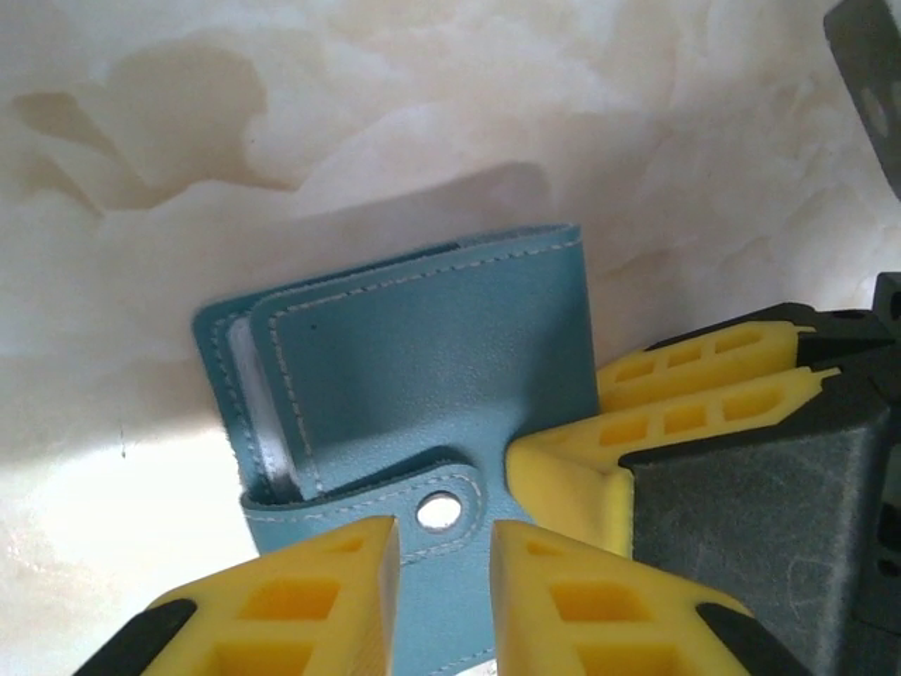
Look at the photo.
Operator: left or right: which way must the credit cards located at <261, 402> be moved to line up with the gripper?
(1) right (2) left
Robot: (1)
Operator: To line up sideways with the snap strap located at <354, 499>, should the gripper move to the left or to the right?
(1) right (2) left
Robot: (2)
